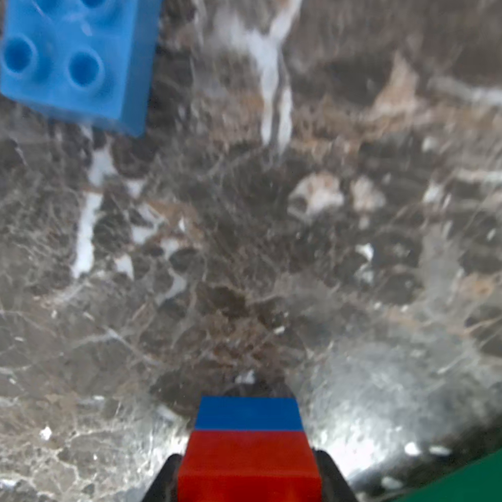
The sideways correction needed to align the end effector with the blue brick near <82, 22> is four centimetres left.
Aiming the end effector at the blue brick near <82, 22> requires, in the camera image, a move up.
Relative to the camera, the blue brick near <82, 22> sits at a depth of eight centimetres.
